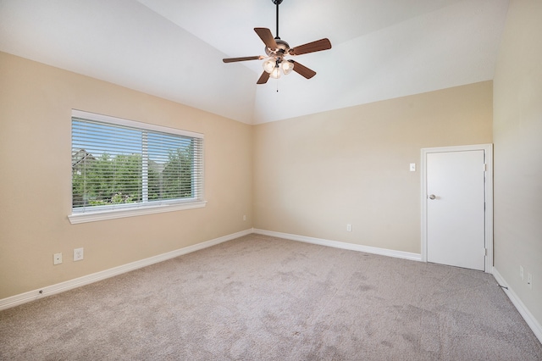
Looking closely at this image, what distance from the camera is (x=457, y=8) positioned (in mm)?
2367

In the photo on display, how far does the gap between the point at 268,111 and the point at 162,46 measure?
7.48ft

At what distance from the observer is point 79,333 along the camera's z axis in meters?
1.79

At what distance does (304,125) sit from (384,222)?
226 centimetres

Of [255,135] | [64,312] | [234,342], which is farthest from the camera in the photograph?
[255,135]

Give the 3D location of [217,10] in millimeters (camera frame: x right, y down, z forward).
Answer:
(-576, -1820, 2383)

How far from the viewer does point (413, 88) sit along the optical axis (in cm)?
328

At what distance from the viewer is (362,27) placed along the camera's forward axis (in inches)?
105

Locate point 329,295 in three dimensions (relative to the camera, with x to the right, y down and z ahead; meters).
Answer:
(0.63, 1.23, 2.38)

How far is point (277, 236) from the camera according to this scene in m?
4.76

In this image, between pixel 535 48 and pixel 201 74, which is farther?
pixel 201 74

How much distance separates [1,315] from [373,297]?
11.7 ft

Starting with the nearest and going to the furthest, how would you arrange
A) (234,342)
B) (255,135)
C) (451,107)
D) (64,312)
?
1. (234,342)
2. (64,312)
3. (451,107)
4. (255,135)

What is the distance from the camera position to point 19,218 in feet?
7.33

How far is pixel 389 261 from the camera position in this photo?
3.31 m

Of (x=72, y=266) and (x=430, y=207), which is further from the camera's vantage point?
(x=430, y=207)

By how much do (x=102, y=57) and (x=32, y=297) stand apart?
2687 mm

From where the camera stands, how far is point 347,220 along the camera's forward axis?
393 centimetres

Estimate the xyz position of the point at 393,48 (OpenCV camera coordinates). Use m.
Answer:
(1.59, -1.71, 2.89)

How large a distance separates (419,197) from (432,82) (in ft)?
5.42

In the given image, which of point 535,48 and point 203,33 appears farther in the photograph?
point 203,33

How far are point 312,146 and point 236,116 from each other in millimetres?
1670

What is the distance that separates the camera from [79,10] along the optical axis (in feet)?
7.04
